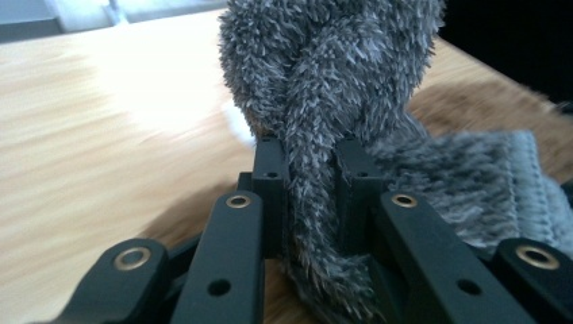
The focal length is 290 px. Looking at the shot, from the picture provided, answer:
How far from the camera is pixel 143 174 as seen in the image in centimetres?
24.1

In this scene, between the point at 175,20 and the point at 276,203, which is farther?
the point at 175,20

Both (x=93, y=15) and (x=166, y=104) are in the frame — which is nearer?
(x=166, y=104)

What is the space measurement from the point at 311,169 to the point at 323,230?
0.064ft

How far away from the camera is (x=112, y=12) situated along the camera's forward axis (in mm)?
1555

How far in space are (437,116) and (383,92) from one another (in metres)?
0.27

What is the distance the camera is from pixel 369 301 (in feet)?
0.25

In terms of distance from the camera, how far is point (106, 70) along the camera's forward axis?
31.8cm

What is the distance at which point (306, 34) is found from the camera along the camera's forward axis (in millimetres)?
110

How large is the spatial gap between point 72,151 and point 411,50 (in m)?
0.27

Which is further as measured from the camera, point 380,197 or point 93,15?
point 93,15

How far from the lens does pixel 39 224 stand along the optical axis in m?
0.20

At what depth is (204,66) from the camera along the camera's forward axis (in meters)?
0.35

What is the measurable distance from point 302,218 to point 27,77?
35.3 cm

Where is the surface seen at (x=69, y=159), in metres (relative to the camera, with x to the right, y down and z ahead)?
(-0.179, -0.002, 0.240)

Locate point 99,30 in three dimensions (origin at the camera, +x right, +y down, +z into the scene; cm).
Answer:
(-23.7, -16.7, 36.7)

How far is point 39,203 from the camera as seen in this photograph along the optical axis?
213 mm

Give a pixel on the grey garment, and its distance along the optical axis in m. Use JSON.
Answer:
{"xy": [325, 81], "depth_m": 0.102}
